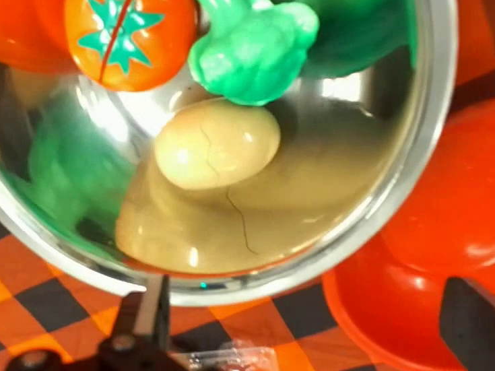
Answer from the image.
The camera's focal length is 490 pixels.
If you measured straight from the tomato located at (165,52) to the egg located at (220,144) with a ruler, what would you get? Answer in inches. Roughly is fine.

around 2 in

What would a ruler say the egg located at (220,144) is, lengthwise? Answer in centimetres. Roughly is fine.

around 6 cm

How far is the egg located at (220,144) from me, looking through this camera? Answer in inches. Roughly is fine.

around 9 in

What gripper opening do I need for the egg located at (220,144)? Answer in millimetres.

around 43 mm

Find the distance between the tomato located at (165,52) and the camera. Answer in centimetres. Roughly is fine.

around 22 cm

